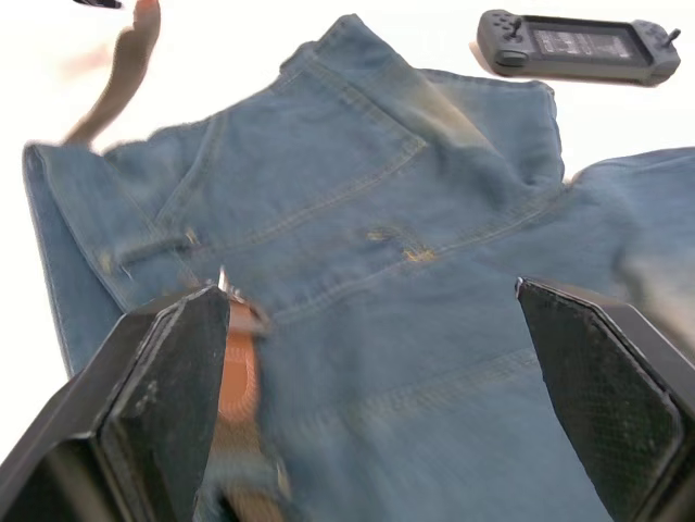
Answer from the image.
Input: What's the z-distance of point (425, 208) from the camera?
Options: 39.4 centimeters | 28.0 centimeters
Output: 28.0 centimeters
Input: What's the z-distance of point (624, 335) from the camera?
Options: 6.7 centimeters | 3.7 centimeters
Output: 6.7 centimeters
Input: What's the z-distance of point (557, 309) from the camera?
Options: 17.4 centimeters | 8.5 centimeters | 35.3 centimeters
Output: 8.5 centimeters
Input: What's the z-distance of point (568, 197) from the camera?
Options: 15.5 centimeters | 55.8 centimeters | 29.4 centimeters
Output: 29.4 centimeters
